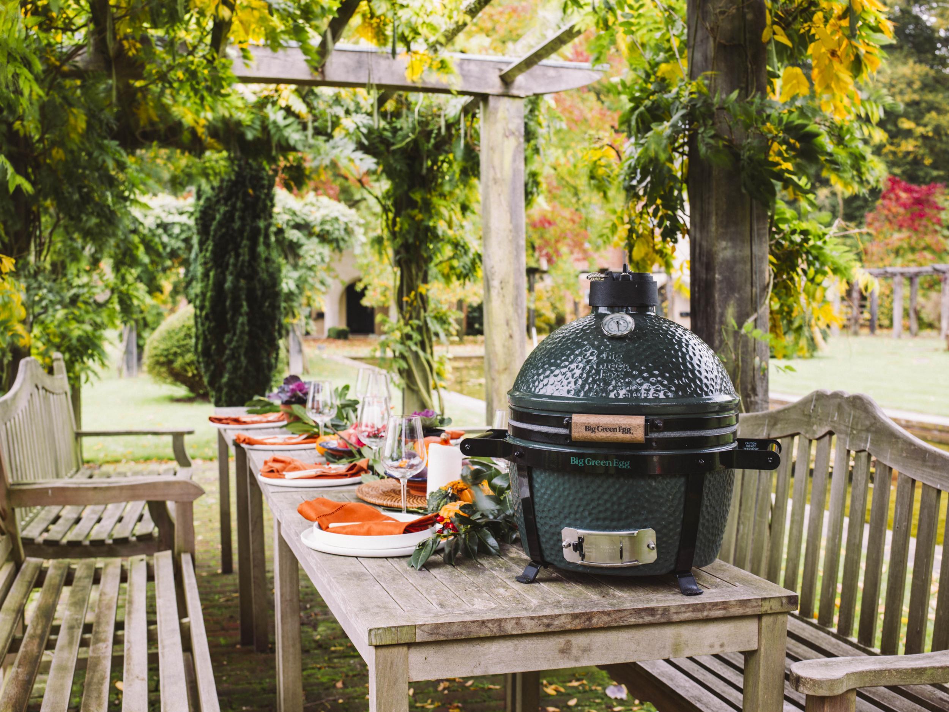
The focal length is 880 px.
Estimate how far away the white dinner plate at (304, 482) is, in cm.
246.9
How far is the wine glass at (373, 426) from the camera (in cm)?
261.3
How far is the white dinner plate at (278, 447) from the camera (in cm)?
316.4
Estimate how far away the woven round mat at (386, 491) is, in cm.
225.8
